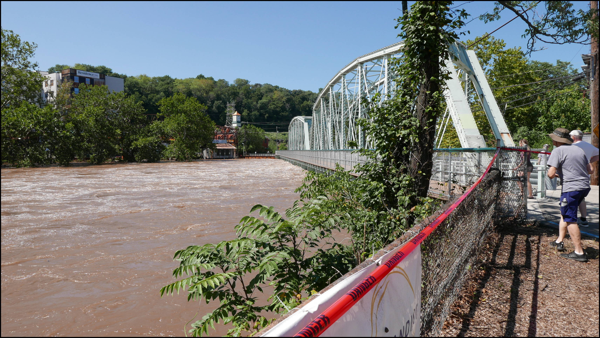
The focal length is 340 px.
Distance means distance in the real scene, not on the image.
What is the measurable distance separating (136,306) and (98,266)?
221 centimetres

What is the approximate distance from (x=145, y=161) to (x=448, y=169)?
5394 centimetres

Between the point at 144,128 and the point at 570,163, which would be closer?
the point at 570,163

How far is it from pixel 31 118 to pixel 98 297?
4186 centimetres

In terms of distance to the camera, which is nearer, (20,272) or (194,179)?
(20,272)

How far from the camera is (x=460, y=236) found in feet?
10.4

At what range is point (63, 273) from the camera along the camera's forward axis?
605 cm

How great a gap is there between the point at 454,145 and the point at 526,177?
727 inches

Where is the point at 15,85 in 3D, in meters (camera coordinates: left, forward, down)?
(31.20, 37.09, -9.11)

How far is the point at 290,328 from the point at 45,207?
49.1 feet

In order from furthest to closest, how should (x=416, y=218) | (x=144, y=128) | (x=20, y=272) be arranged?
(x=144, y=128) > (x=20, y=272) > (x=416, y=218)

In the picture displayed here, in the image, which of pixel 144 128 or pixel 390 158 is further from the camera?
pixel 144 128

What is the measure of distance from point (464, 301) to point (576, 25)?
524cm

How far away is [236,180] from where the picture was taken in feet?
77.2

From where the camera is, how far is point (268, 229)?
357 cm

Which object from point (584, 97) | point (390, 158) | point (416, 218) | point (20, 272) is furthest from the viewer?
point (584, 97)

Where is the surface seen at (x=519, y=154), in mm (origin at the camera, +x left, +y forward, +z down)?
(-4350, 6707, -297)

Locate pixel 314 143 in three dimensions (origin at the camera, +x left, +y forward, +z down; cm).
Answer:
(-210, 4841, -360)

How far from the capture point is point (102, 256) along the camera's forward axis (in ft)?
22.7

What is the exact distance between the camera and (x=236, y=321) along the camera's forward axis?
9.37ft

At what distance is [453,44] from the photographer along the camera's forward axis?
1091 centimetres

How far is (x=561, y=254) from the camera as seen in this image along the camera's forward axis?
4527 millimetres

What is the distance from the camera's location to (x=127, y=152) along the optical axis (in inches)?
2010
